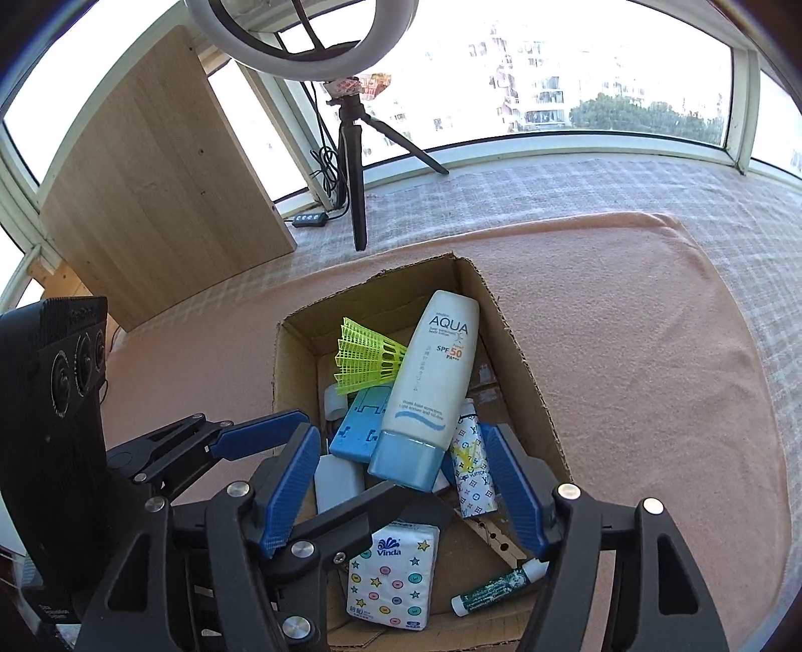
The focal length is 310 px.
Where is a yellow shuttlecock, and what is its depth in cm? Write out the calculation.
Location: (369, 358)
Edges: (352, 391), (375, 332)
Size in the image = sqrt((375 - 352)^2 + (391 - 332)^2) = 63 px
Actual size: about 4.9 cm
Depth = focal length * actual size / size in the image = 310 * 4.9 / 63 = 24.1 cm
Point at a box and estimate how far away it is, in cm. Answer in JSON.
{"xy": [388, 304], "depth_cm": 26.4}
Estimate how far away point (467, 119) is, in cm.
38.3
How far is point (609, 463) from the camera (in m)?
0.176
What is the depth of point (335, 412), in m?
0.239
